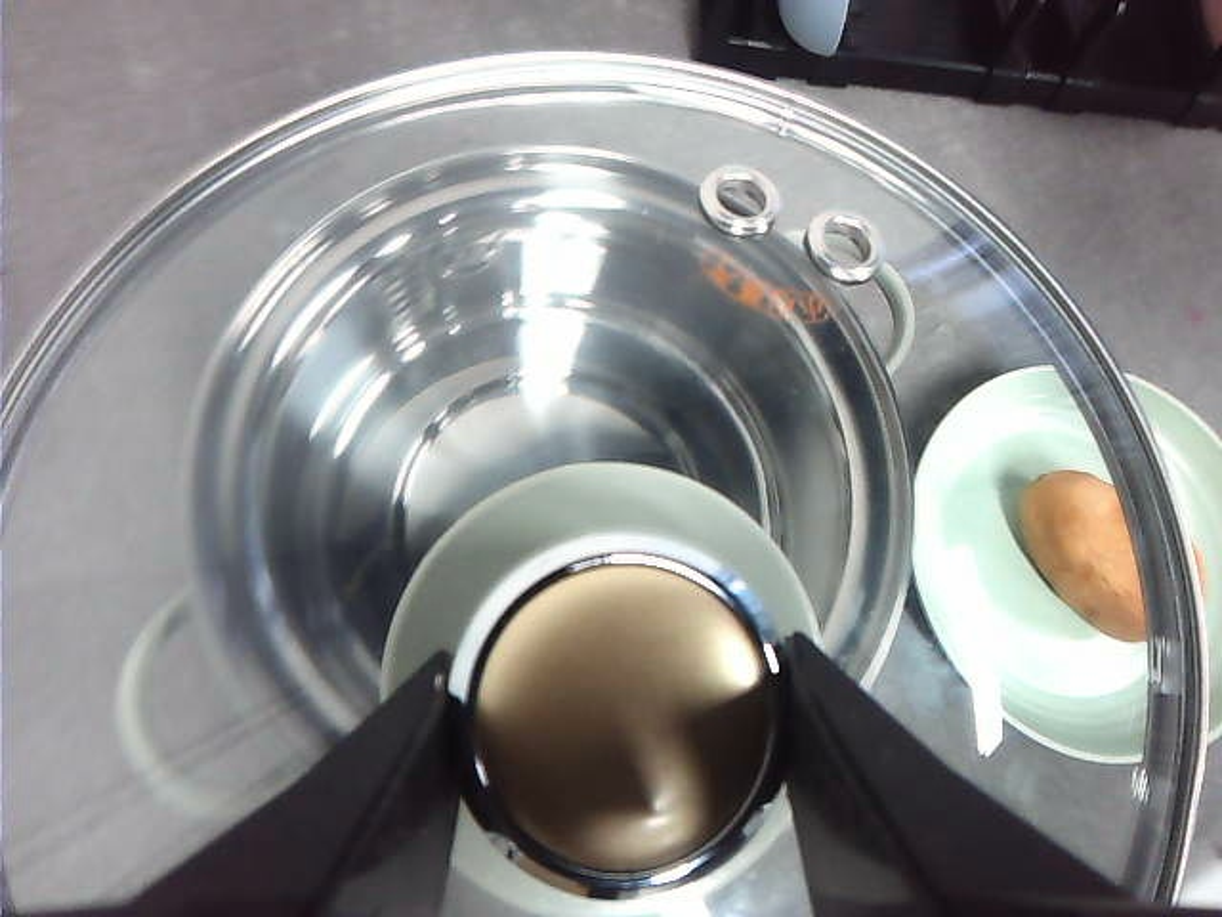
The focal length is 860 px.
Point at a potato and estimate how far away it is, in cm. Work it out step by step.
Pixel: (1072, 516)
Opposite edges: (1058, 472), (1102, 631)
Size in pixels = sqrt((1102 - 1058)**2 + (631 - 472)**2) = 165 px
Real size ~ 8.4 cm
Depth = focal length * real size / size in pixels = 860 * 8.4 / 165 = 43.8 cm
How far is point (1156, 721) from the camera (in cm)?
17.6
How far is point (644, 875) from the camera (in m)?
0.097
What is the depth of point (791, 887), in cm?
7.0
